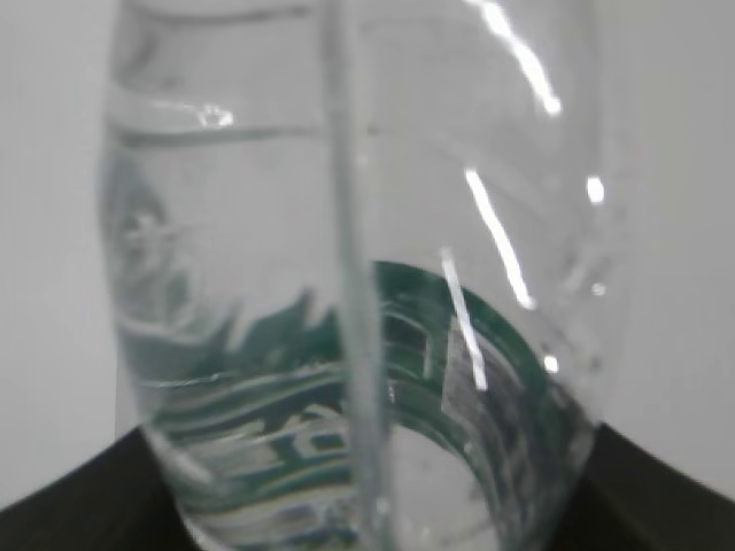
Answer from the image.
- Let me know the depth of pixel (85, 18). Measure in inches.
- It's about 16.2 in away.
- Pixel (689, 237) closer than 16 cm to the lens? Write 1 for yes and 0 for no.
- 0
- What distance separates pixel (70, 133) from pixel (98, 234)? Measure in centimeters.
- Just about 7.0 cm.
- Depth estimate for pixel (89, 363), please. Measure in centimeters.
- 38.7 cm from the camera.
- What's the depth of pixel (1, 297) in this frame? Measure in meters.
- 0.305 m, roughly.
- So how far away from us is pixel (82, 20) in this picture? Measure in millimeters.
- Around 407 mm.
